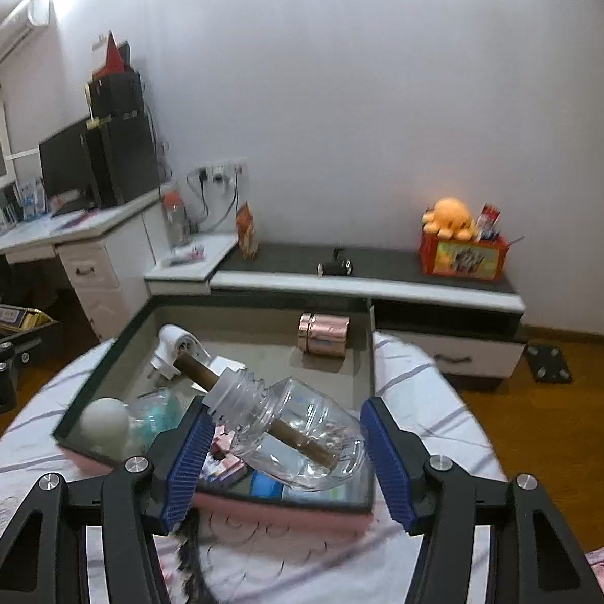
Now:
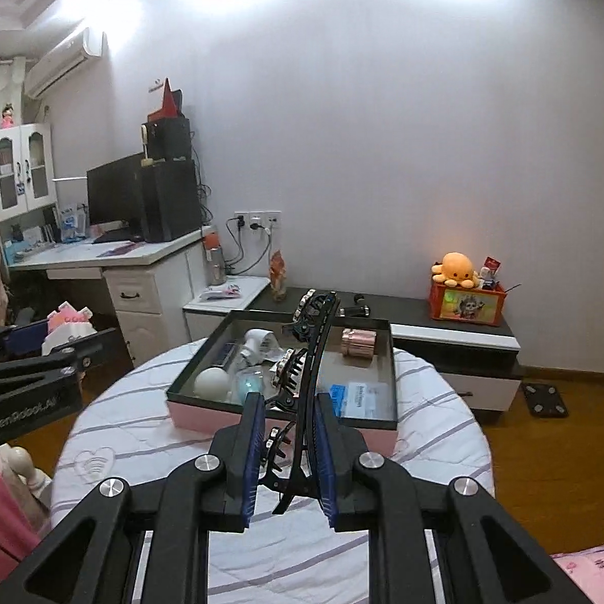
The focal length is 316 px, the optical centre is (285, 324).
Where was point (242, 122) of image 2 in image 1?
[198, 68]
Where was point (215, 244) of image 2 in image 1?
[176, 202]
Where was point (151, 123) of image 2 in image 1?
[95, 82]
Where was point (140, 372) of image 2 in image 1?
[55, 386]
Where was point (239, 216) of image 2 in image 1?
[201, 169]
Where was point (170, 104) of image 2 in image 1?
[115, 58]
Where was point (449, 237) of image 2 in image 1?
[441, 181]
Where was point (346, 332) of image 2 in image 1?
[304, 321]
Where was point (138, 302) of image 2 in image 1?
[94, 278]
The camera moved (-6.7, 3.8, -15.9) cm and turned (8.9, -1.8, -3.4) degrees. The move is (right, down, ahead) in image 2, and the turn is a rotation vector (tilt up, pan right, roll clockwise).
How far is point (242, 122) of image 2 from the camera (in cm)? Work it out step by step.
In image 1: (198, 68)
Lens distortion: too large to triangulate
Depth by eye ≈ 127.4 cm
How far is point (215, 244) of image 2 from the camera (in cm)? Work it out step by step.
In image 1: (176, 202)
Lens distortion: too large to triangulate
Depth by eye ≈ 149.9 cm
